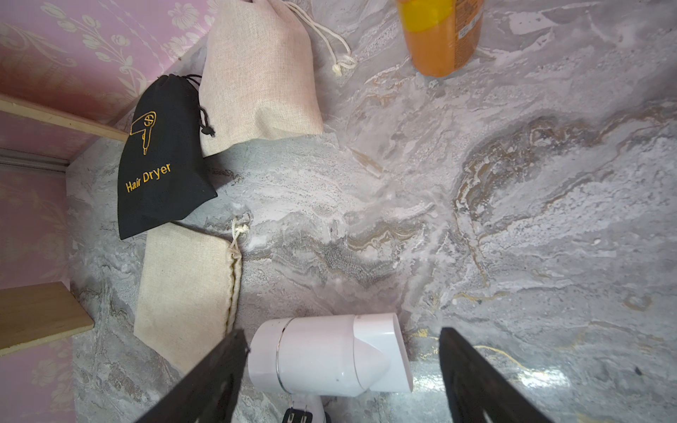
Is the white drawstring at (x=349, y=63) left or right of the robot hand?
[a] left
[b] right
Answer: b
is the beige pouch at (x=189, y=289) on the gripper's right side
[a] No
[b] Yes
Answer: a
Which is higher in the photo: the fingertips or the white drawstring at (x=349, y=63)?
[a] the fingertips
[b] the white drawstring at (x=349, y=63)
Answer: b
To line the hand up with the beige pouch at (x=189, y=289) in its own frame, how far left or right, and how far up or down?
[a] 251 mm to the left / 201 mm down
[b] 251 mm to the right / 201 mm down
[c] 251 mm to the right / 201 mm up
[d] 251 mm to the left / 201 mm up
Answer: a
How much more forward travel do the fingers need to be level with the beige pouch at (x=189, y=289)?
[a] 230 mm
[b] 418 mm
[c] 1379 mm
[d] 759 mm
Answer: a
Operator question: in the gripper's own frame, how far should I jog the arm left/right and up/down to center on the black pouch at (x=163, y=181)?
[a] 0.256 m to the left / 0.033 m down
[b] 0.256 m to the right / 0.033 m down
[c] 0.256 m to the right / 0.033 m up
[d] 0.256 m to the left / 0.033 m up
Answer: a
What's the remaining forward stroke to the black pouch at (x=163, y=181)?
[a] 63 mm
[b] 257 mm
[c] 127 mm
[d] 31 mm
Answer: b
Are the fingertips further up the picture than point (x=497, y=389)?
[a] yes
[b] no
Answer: a
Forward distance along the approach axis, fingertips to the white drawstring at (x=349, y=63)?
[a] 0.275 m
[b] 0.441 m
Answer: a
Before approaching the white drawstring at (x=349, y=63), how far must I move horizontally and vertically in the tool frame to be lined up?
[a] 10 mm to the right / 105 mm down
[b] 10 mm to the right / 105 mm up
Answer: b
